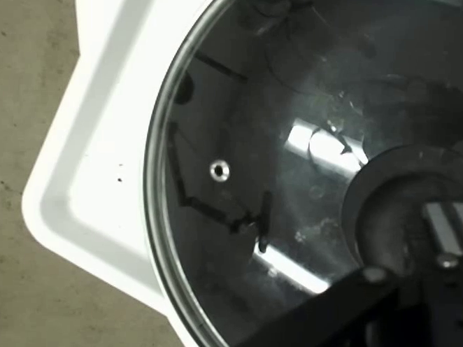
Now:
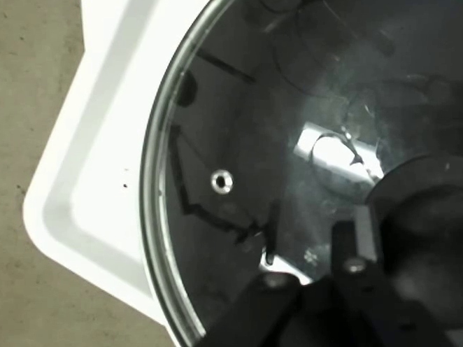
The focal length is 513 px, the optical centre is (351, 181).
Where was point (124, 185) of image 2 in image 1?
[119, 179]
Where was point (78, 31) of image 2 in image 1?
[61, 26]
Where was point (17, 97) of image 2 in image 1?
out of view
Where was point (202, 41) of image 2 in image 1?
[199, 44]
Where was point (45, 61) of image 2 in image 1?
[28, 56]
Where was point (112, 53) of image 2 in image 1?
[107, 54]
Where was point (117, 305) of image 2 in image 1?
[103, 299]
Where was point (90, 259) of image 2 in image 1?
[87, 249]
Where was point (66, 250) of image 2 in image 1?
[64, 241]
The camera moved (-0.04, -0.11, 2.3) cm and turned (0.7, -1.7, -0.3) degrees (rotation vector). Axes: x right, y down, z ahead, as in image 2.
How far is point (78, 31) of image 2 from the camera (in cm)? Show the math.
Match in image 1: (61, 26)
Lens distortion: small
Without the rotation = (61, 26) rotated by (-0.7, 1.7, 0.3) degrees = (83, 34)
Parallax in x = 83 - 78 = 5 px, too small to triangulate
Depth by eye: about 114.2 cm
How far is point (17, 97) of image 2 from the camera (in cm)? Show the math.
Match in image 1: out of view, so can't triangulate
Depth by eye: about 120.0 cm
